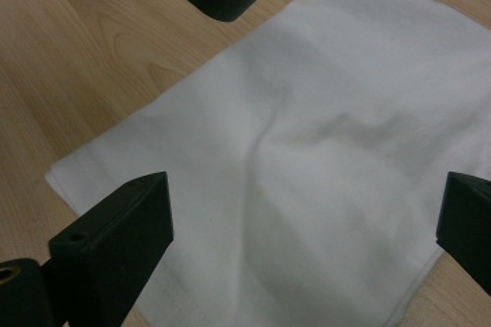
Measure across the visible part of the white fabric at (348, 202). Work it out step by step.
Physical size ~ 16.3 cm
Edges: (239, 42), (411, 294)
Apparent size = sqrt((411 - 239)**2 + (294 - 42)**2) = 305 px
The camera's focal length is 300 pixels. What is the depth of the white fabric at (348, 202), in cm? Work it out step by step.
Depth = focal length * physical size / apparent size = 300 * 16.3 / 305 = 16.0 cm
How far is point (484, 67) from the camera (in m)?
0.15
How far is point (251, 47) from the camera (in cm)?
18.0
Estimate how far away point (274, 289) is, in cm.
13.4
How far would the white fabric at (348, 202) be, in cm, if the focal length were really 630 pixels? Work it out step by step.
Depth = focal length * physical size / apparent size = 630 * 16.3 / 305 = 33.7 cm
